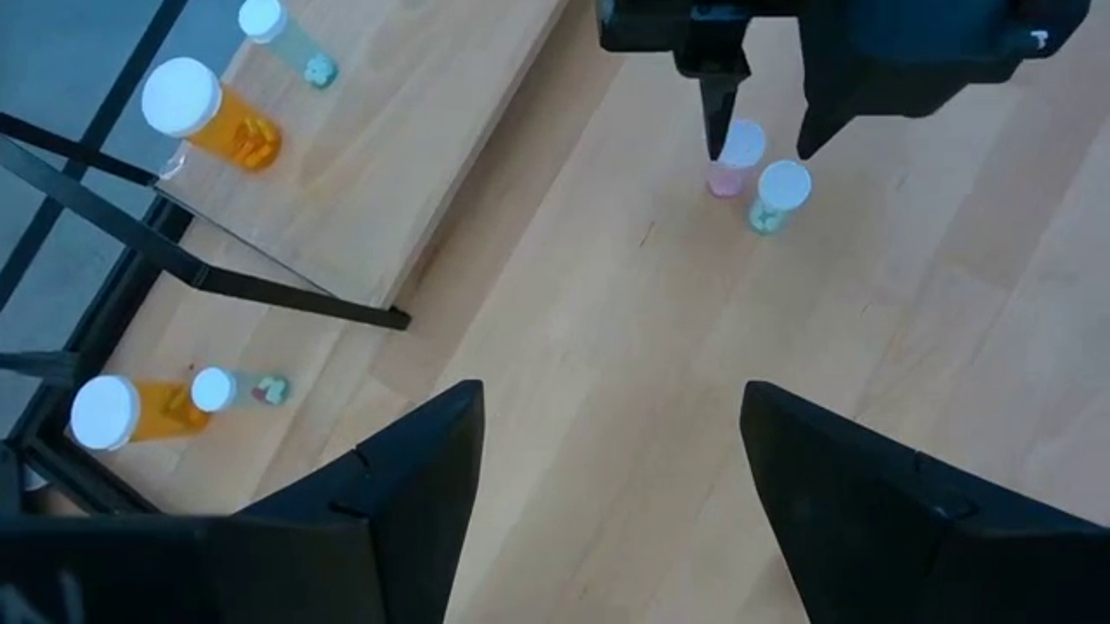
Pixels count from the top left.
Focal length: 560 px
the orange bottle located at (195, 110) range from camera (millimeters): 313
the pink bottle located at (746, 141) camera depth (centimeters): 30.5
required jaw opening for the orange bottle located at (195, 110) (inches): 1.5
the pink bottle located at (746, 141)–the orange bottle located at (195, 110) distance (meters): 0.309
